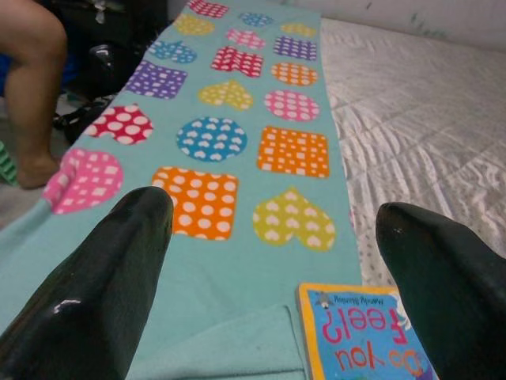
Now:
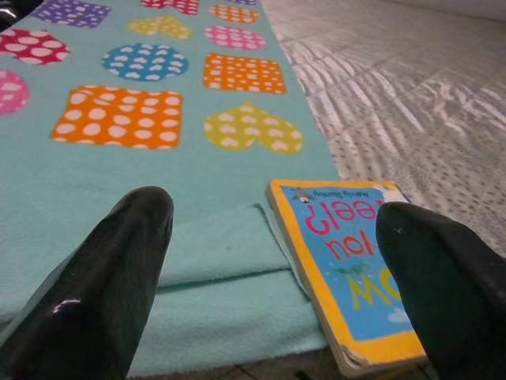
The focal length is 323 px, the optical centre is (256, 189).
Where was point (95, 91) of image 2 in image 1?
[170, 173]
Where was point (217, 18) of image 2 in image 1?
[278, 81]
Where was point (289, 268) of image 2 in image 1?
[303, 370]
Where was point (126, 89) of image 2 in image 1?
[193, 170]
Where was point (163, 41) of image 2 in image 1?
[227, 113]
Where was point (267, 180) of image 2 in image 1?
[297, 283]
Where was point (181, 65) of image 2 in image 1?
[240, 142]
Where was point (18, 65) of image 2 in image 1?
[116, 146]
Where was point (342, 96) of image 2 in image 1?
[382, 181]
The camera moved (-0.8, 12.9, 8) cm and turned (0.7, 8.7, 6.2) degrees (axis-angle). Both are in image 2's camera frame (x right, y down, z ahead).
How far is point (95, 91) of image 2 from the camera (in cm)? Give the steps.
Match in image 1: (170, 173)
Lens distortion: small
Corrected for the turn = (170, 173) rotated by (-0.7, -8.7, -6.2) degrees = (114, 189)
Parallax in y = 189 − 91 = 98 px
Pixels from centre = 189 − 189 = 0 px
Depth = (focal length × move down − pixels from centre × move ahead) ÷ parallax = (323 × 12.9 − 0 × 8) ÷ 98 = (4166.7 − 0) ÷ 98 = 4166.7 ÷ 98 = 42.5 cm
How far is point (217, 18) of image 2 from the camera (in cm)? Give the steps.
Match in image 1: (278, 81)
Lens distortion: small
Corrected for the turn = (278, 81) rotated by (-0.7, -8.7, -6.2) degrees = (217, 86)
Parallax in y = 86 − 18 = 68 px
Pixels from centre = 86 − 189 = -103 px
Depth = (focal length × move down − pixels from centre × move ahead) ÷ parallax = (323 × 12.9 − (-103) × 8) ÷ 68 = (4166.7 − (-824)) ÷ 68 = 4990.7 ÷ 68 = 73.4 cm
